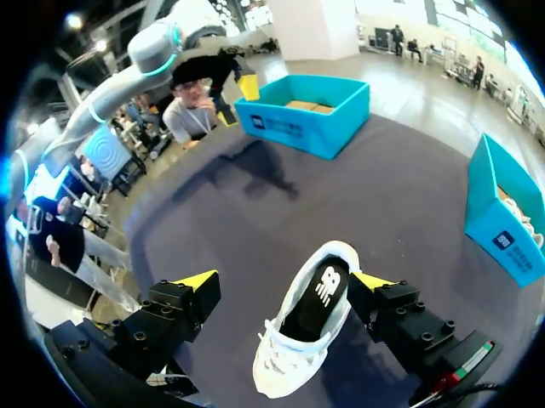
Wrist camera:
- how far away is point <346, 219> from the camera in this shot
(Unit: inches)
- 14 in
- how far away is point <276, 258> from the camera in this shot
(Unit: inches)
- 14 in
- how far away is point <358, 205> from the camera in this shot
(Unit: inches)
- 15 in
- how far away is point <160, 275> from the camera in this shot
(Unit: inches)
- 15 in
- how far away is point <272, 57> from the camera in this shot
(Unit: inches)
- 193 in
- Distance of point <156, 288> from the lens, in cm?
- 6 cm
